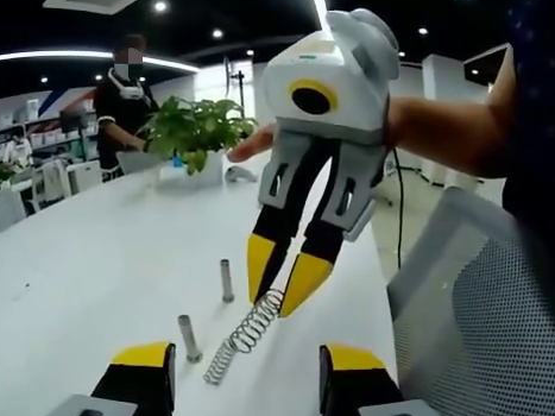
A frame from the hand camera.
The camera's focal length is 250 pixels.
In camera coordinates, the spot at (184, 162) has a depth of 29.7 inches.
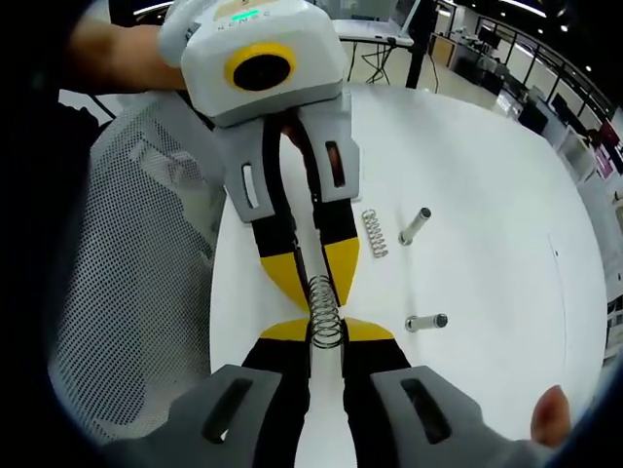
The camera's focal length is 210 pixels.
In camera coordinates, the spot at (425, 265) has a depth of 8.0 inches.
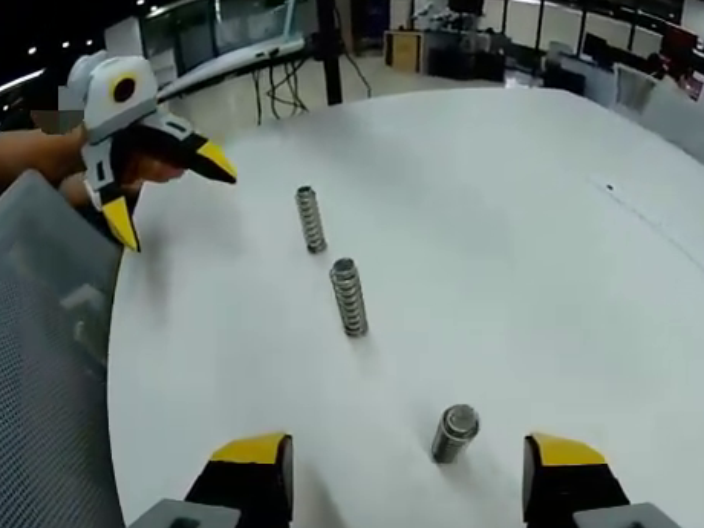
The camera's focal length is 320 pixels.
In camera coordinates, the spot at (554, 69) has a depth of 121.3 inches.
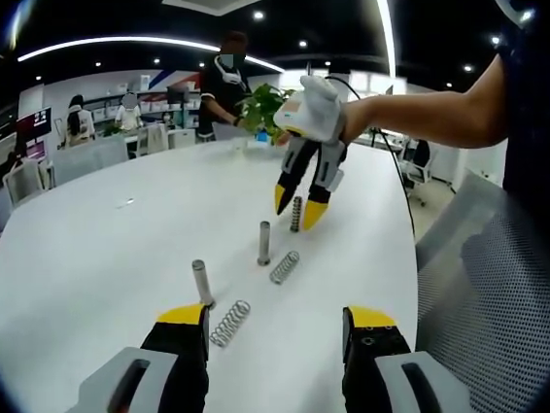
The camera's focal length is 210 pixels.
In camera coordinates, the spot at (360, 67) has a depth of 151.4 inches.
